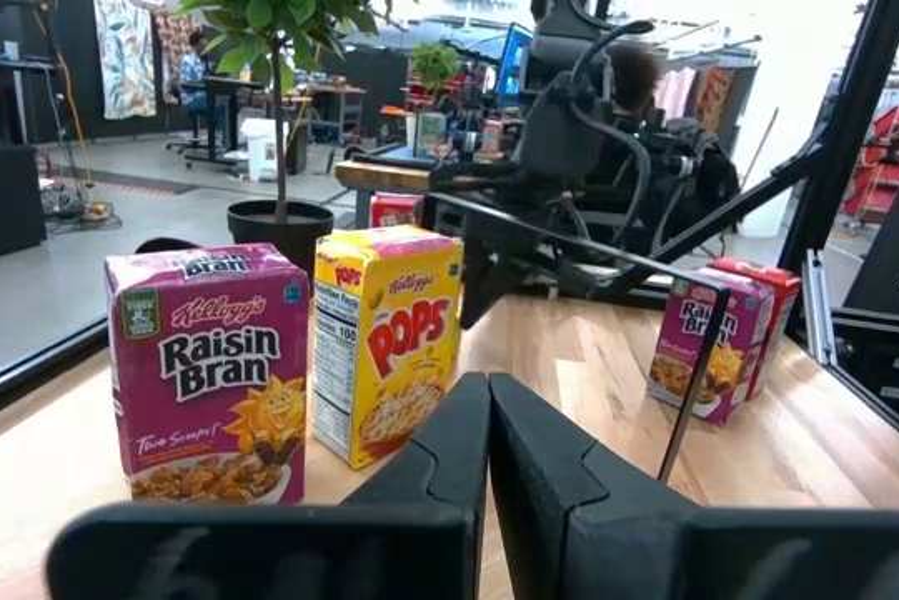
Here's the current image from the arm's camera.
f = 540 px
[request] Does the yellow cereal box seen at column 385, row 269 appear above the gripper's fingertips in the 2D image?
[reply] Yes.
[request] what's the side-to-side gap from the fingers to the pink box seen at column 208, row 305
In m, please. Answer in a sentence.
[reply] Laterally, the pink box seen at column 208, row 305 lies away from the gripper tips by 0.104 metres to the left.
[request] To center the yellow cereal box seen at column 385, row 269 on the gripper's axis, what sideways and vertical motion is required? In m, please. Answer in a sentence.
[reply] The in-plane displacement from the gripper axis to the yellow cereal box seen at column 385, row 269 amounts to 0.040 metres to the left and 0.021 metres down.
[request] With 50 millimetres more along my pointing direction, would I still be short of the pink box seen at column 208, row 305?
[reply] yes
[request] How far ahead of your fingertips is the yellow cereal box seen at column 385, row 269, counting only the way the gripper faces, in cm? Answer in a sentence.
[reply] The gripper's remaining advance to be level with the yellow cereal box seen at column 385, row 269 is 16.8 centimetres.
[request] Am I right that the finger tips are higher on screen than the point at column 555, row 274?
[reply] No.
